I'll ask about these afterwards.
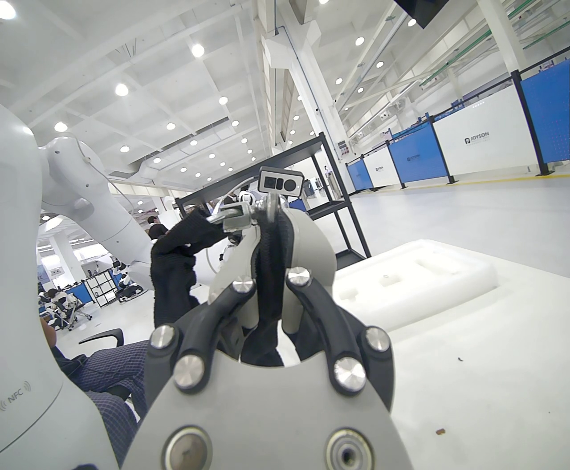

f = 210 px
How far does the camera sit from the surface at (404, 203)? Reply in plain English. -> I'd estimate 12.0 feet.
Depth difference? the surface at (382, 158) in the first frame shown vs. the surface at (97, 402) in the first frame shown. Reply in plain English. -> 14.3 feet.
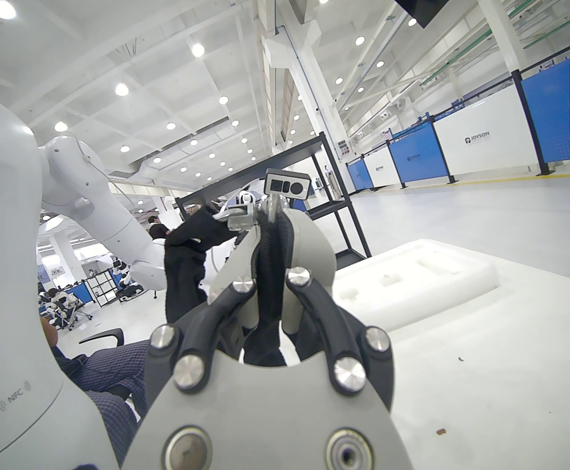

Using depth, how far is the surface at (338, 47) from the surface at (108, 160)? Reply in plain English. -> Around 24.8 feet, point to point.
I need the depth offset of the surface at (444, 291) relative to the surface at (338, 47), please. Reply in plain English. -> About -16.9 feet.
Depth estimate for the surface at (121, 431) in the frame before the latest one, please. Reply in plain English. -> I'd estimate 1.8 feet.
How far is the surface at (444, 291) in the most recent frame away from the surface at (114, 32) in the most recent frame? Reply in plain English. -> About 17.3 feet.
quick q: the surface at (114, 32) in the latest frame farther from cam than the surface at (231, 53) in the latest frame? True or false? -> False
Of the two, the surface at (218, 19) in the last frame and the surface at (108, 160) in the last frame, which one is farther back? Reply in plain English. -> The surface at (108, 160) in the last frame, by depth.
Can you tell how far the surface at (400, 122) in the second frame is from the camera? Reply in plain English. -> Estimated at 20.3 feet.
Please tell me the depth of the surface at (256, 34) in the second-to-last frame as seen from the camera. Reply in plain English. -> About 15.4 feet.
